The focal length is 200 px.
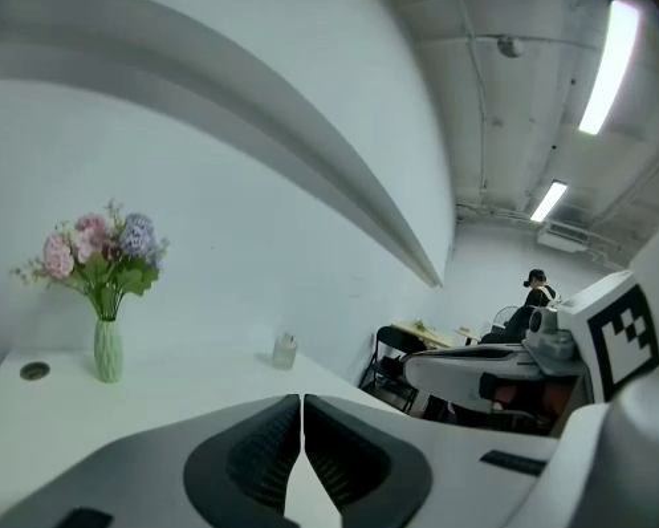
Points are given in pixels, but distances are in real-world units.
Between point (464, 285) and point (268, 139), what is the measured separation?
177.51 inches

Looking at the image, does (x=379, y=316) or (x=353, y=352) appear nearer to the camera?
(x=353, y=352)

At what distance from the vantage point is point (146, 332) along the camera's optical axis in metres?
0.356

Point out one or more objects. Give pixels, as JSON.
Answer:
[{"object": "small dark disc", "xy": [35, 372]}]

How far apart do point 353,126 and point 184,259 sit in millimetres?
687

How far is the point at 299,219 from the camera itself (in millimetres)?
745

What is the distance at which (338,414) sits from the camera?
74mm

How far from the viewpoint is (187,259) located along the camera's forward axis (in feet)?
1.438

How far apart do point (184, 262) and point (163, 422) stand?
1.222 feet

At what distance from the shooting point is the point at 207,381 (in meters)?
0.338

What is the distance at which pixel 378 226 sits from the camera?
51.97 inches

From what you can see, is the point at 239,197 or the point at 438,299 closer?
the point at 239,197

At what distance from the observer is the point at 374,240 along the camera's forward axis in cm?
130.8

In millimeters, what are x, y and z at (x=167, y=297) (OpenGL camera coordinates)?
(-402, -74, -401)

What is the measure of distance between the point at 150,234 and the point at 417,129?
1.642 meters

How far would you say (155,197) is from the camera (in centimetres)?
35.8

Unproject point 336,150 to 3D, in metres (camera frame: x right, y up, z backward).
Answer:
(0.032, 0.417, -0.711)
